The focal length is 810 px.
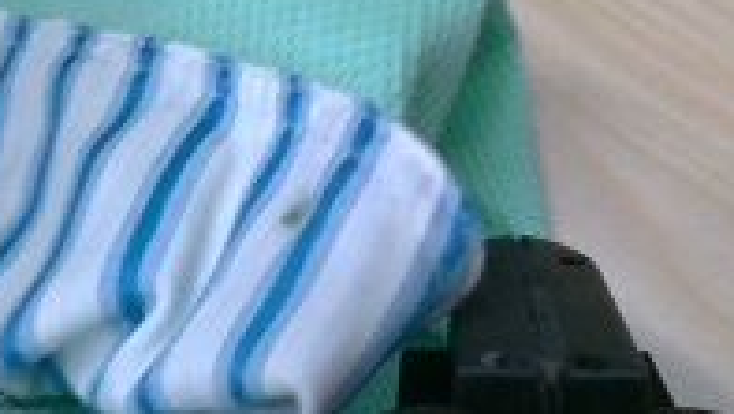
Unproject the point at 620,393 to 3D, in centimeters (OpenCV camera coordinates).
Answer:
(2.3, 1.7, 7.0)

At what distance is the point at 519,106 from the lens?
0.483 ft

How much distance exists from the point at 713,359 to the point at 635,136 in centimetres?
4.5

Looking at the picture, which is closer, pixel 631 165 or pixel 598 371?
pixel 598 371

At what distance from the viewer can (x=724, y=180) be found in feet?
0.456

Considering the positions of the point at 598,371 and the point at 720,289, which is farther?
the point at 720,289

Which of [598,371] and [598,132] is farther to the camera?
[598,132]

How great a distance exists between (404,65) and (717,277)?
0.062 meters

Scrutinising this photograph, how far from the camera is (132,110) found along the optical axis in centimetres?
11.8

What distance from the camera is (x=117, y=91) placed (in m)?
0.120

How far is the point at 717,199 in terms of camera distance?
13.7 cm

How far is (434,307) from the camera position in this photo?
0.291 feet

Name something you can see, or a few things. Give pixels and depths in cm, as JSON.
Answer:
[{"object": "green cloth", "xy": [210, 5], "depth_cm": 13.2}]

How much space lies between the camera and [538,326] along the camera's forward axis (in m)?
0.079

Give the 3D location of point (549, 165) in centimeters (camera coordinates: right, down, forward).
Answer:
(3.3, -0.7, 14.6)

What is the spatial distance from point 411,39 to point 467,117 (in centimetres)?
2.5

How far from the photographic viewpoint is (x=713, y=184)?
0.457 feet
